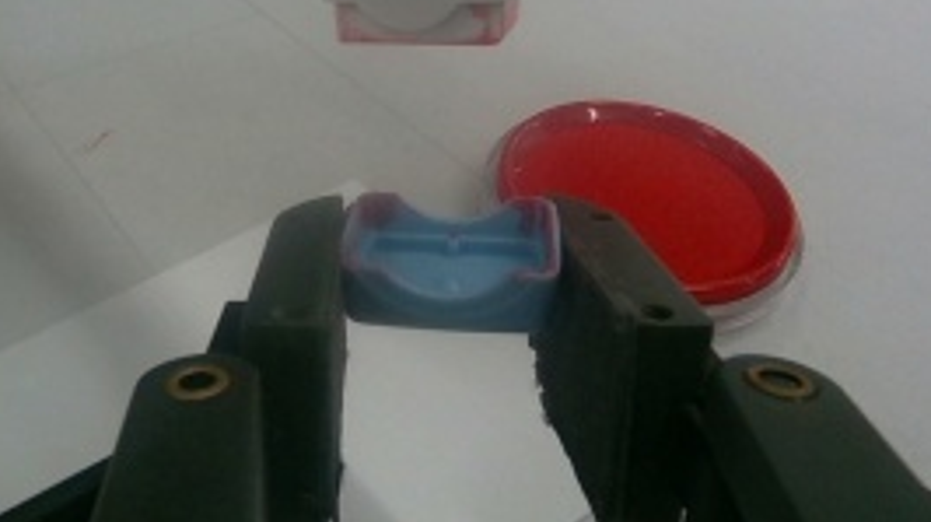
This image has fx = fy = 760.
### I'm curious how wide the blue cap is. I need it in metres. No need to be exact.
0.01 m

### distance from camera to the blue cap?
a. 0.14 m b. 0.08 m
b

